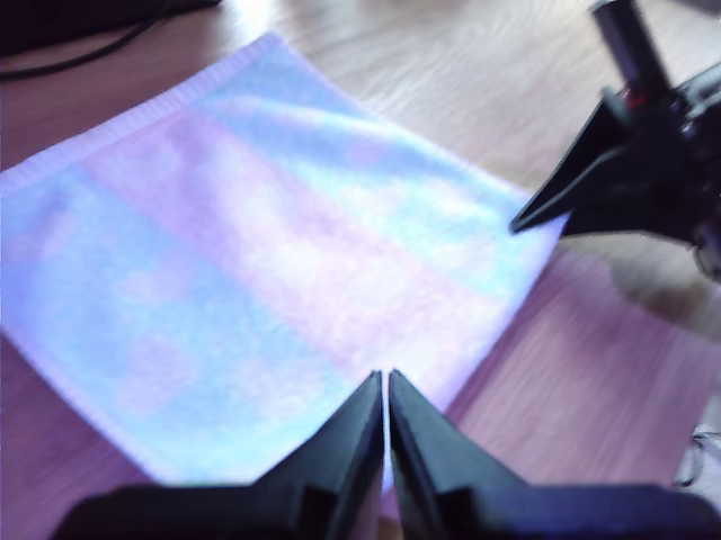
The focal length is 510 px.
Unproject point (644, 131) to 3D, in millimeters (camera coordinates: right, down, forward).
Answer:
(121, -63, 223)

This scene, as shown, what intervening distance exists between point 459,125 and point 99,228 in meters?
0.239

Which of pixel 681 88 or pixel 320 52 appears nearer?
pixel 681 88

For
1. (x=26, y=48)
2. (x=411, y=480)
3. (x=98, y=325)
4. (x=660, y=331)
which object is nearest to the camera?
(x=411, y=480)

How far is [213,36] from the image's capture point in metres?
0.395

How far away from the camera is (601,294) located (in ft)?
0.895

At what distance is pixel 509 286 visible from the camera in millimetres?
268

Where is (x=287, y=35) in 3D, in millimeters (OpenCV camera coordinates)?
(-65, -194, 412)

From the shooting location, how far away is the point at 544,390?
0.230 meters

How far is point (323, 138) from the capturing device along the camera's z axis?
33.0 centimetres

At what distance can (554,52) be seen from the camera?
1.480ft

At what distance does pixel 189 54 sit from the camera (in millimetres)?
373

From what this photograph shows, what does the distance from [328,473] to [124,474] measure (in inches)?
5.26

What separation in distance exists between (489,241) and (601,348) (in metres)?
0.080

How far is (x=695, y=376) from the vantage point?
247 mm

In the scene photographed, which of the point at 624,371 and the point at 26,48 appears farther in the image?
the point at 26,48

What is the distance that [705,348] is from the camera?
0.850 feet

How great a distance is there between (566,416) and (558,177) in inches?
5.03

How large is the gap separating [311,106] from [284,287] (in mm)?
161

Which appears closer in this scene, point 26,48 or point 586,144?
point 586,144

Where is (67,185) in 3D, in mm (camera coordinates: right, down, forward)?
(-159, -48, 271)

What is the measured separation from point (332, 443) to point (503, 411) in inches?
5.73

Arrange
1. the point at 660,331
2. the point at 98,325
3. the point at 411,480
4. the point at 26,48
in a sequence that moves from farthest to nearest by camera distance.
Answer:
the point at 26,48 → the point at 660,331 → the point at 98,325 → the point at 411,480
